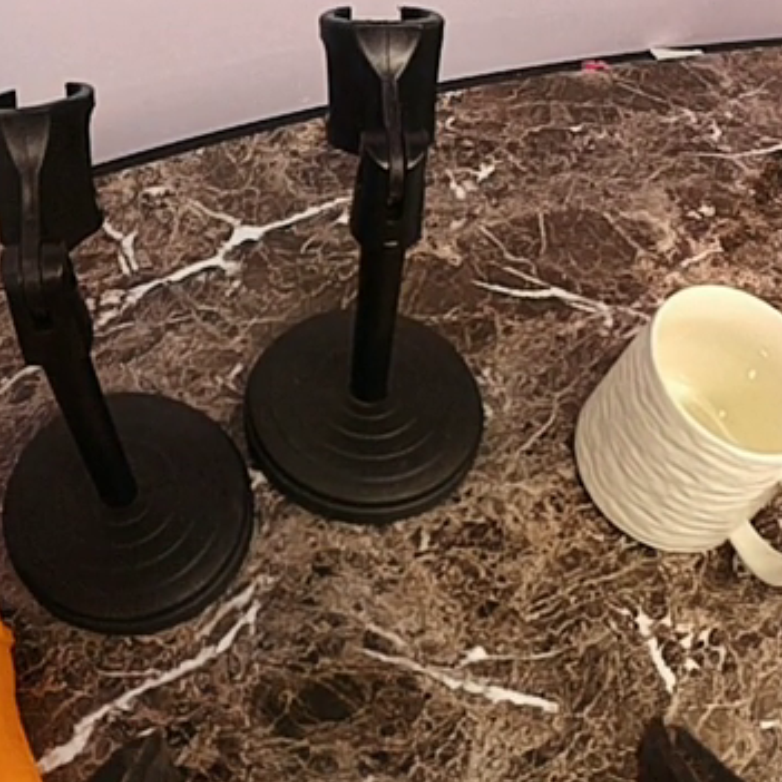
**Question:** Please indicate whether the white mug is to the left or right of the robot's gripper in the image.
**Answer:** right

**Question:** To line up with the black stand at 359,402, should the gripper head left or head right?
**Answer:** left

**Question:** Does the gripper overshoot the white mug with its fingertips when it advances 300mm in its pointing direction?
**Answer:** Yes

